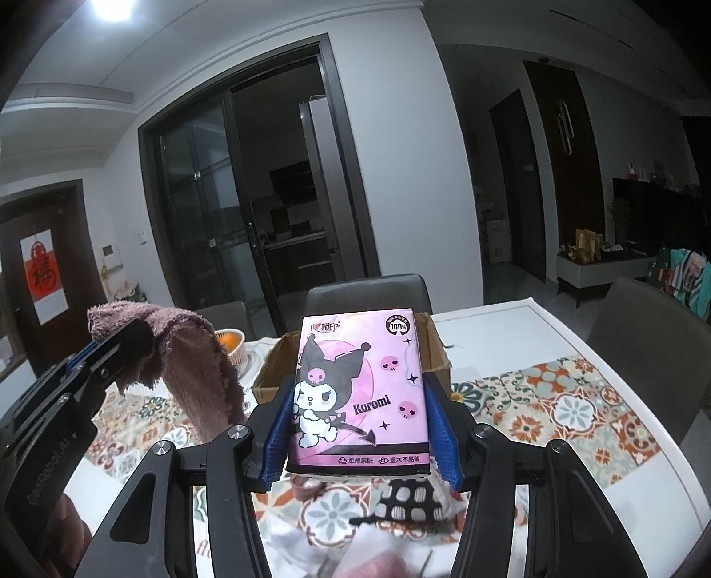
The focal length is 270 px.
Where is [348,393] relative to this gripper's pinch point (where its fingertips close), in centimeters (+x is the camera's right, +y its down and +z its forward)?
(-0.5, -0.5, -3.2)

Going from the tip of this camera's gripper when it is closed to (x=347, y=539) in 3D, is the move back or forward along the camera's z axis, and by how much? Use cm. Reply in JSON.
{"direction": "forward", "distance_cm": 9.8}

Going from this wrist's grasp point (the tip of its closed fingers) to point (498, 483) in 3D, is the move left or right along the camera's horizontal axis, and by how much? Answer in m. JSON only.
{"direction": "right", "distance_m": 0.033}

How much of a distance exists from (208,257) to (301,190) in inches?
81.40

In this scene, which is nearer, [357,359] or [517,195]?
[357,359]

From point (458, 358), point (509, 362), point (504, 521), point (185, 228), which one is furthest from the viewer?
point (185, 228)

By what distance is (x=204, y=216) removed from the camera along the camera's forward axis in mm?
1598

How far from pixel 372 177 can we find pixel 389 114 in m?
0.38

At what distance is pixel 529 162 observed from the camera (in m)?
2.14

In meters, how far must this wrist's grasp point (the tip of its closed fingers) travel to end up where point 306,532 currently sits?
0.27

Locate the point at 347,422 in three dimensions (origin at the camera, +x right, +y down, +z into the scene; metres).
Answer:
(-0.004, 0.040, 0.090)

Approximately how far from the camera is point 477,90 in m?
2.35

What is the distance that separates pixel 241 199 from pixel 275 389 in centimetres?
158.1

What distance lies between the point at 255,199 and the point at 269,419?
3941 millimetres

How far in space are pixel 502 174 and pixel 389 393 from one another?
12.341ft

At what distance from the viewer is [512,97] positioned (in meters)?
1.91

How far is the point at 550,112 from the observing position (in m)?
1.52

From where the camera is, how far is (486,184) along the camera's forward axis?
3037 millimetres

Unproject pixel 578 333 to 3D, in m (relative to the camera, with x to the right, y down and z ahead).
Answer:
(1.589, 0.198, 1.512)

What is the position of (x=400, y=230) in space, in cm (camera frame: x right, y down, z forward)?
(21.8, -40.7, 142.5)

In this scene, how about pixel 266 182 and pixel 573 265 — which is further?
pixel 266 182

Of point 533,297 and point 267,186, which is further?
point 267,186

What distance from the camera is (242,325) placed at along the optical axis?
2.748ft

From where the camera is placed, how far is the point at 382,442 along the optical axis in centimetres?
8.5

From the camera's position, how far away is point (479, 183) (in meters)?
3.07

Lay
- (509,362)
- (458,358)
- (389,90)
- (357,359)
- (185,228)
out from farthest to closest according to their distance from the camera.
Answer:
1. (185,228)
2. (389,90)
3. (458,358)
4. (509,362)
5. (357,359)

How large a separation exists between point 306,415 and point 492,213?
3757 millimetres
